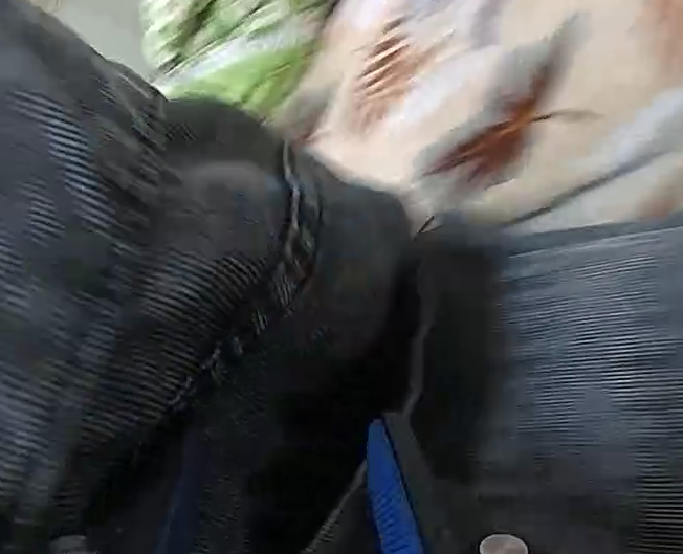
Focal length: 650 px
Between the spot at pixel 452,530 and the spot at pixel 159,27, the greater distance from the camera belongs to the spot at pixel 159,27.
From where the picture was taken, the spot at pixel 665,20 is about 9.1 inches away.
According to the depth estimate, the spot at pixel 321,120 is 25.4 inches from the camera.
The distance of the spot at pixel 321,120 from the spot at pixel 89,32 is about 38.4 inches.
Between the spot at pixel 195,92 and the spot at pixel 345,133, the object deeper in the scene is the spot at pixel 195,92.
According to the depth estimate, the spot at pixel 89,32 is 52.5 inches from the camera.
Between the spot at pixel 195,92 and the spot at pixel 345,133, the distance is 9.0 inches.
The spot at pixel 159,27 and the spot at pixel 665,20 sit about 24.6 inches from each other.
